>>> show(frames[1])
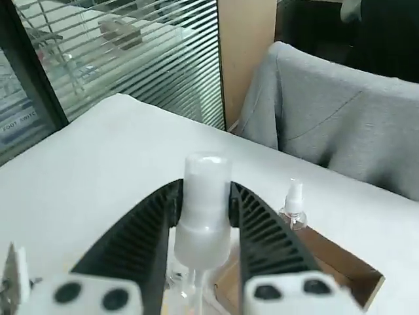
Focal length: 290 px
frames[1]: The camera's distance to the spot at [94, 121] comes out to 35 in.
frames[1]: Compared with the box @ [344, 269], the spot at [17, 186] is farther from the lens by 9 in.
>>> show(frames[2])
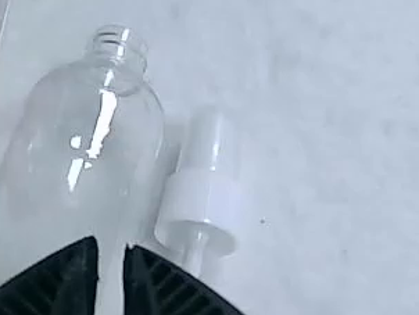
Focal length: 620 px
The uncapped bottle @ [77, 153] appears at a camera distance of 8 in.
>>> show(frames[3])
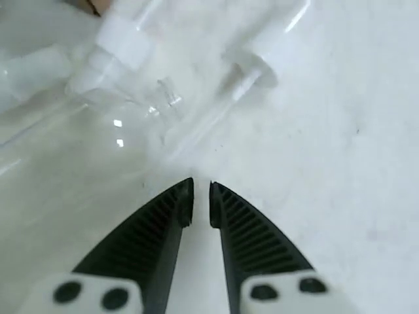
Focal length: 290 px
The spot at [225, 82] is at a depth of 6 in.
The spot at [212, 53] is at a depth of 6 in.
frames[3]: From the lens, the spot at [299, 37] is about 6 in away.
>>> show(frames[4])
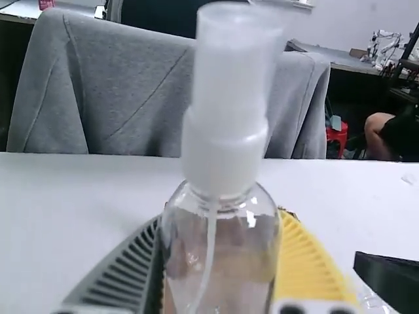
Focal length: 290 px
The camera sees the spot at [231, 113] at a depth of 3 in.
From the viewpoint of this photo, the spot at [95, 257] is 13 in away.
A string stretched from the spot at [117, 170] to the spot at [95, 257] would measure 7 in.
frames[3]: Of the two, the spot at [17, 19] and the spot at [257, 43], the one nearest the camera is the spot at [257, 43].
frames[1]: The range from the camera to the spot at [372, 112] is 20 in.
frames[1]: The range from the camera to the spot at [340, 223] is 22 in.
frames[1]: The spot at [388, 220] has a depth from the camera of 22 in.
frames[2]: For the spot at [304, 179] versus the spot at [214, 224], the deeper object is the spot at [304, 179].
